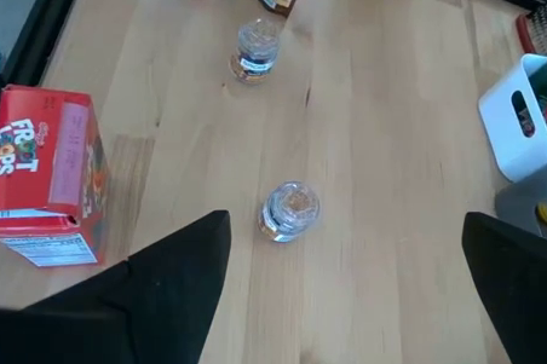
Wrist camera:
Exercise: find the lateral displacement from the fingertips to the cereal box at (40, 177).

Taken left-right from the claw, the cereal box at (40, 177) is located 139mm left.

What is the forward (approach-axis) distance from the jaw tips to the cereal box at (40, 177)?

Along where the gripper points, the separation between its tips and the cereal box at (40, 177) is 73mm.

